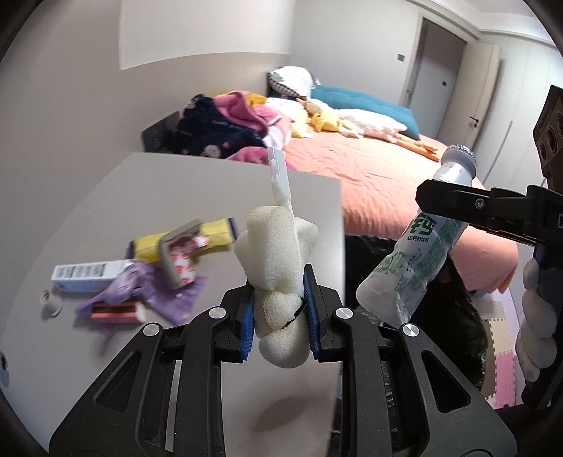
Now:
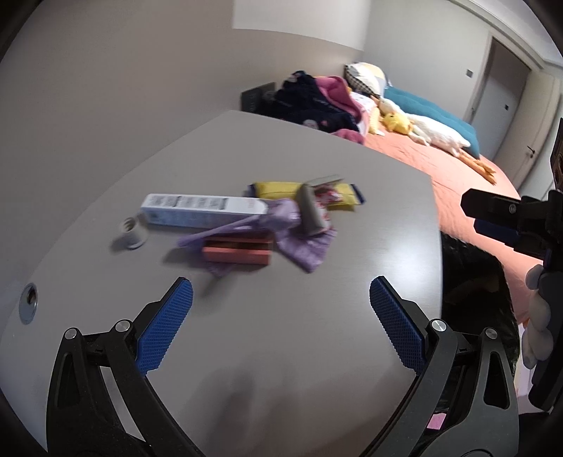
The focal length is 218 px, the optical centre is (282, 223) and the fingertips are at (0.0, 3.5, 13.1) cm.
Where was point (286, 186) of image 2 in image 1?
[154, 240]
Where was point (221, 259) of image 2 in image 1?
[106, 322]
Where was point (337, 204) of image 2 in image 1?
[205, 248]
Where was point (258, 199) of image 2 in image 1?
[128, 261]
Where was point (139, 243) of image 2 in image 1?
[57, 311]
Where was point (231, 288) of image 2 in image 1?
[118, 346]
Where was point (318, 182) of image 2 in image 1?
[173, 236]
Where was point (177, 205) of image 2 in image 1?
[72, 275]
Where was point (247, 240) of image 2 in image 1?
[118, 304]
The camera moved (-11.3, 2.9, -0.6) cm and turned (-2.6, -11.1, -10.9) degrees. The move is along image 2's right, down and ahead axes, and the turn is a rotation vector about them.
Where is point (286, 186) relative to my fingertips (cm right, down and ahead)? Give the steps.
Match in image 1: (154, 240)
Lens distortion: too large to triangulate
Depth ~ 26.8 cm
Right of the camera = (x - centre x) * depth / focal length = (286 - 282) * 26.8 / 218 = 0.5 cm
Down from the camera = (y - centre y) * depth / focal length = (186 - 223) * 26.8 / 218 = -4.5 cm
Offset = (right, down, depth) - fingertips = (0.5, -4.5, 26.8) - (0.0, 3.5, 13.1) = (0.5, -8.0, 13.7) cm
Between the fingers? no
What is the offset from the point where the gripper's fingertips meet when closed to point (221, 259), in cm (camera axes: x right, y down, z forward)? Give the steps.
Match in image 1: (106, 322)
Lens distortion: too large to triangulate
Depth ~ 20.3 cm
Right of the camera ~ -5.9 cm
Down from the camera ~ 3.5 cm
Offset = (right, down, depth) - fingertips = (-5.9, 3.5, 20.3) - (0.0, 3.5, 13.1) = (-5.9, 0.0, 7.2) cm
Between the fingers? no
